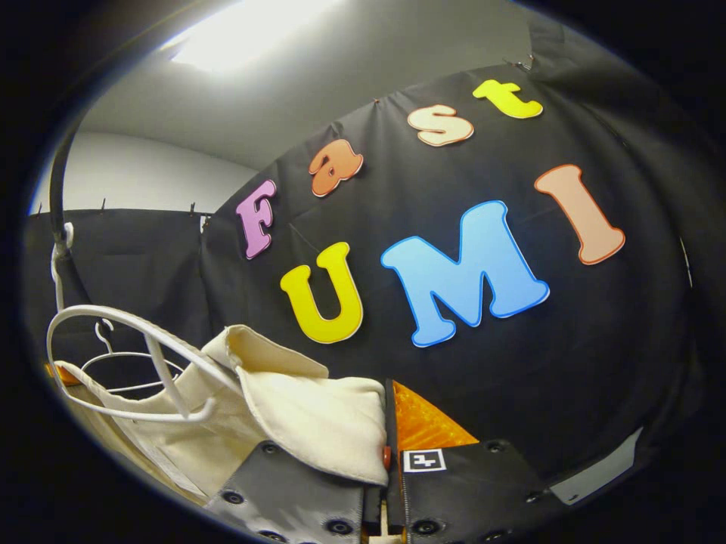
distance camera to the point at (525, 327) (cm): 46.1
range the point at (519, 268) to the point at (525, 327) (cm): 16.1
the point at (511, 210) depth estimate (cm): 49.4
farther from lens, the point at (242, 143) or the point at (497, 324): point at (242, 143)
the point at (519, 268) depth from viewpoint (cm): 47.5
depth at the point at (513, 284) (cm): 48.0
Euclidean the point at (511, 210)–the point at (242, 143) (cm): 247.3
